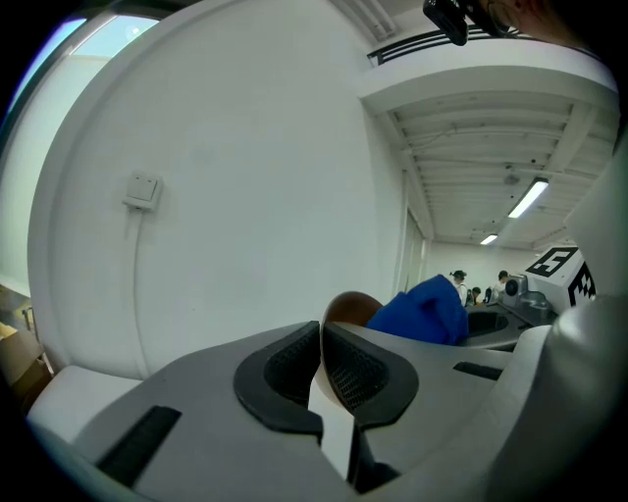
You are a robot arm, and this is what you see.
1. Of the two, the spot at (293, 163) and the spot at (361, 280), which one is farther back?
The spot at (361, 280)
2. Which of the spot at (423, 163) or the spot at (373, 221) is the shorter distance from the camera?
The spot at (373, 221)
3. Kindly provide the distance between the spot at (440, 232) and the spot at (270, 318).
540.9 cm
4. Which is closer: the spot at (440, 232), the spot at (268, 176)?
The spot at (268, 176)
